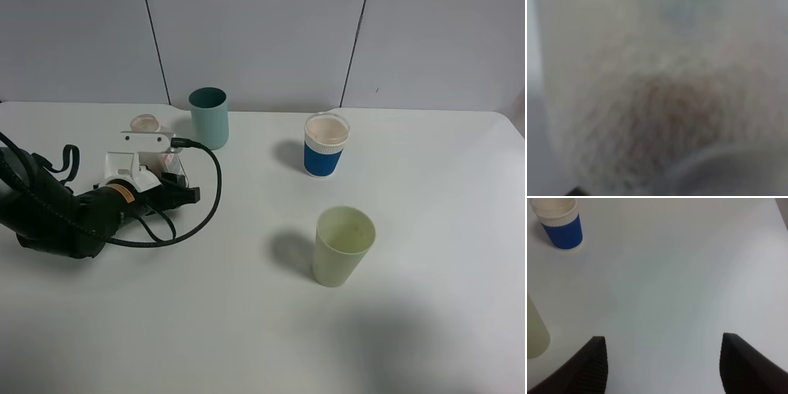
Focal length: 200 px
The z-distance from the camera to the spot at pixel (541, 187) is 5 inches.
